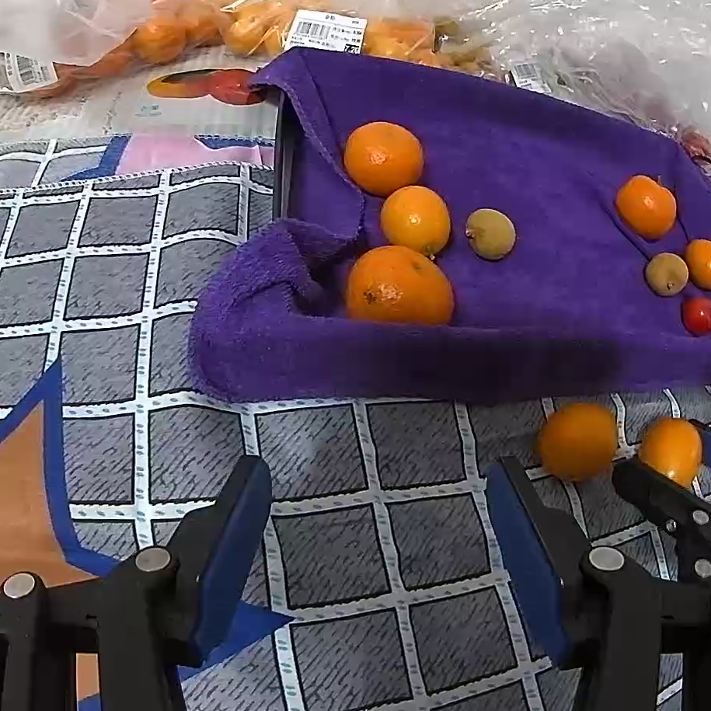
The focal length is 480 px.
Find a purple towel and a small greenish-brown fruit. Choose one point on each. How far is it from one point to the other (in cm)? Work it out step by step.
Purple towel: pixel (566, 315), depth ≈ 22.7 cm
Small greenish-brown fruit: pixel (493, 234), depth ≈ 22.1 cm
Difference across the image ≈ 5.5 cm
Depth difference = 22.7 − 22.1 = 0.6 cm
Total distance = √(difference across the image² + depth difference²) = √(5.5² + 0.6²) = 5.5 cm
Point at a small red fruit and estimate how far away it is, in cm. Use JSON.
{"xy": [699, 311], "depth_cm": 24.1}
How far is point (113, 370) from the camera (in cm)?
16.0
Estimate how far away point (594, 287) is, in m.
0.24
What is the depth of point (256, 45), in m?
0.29
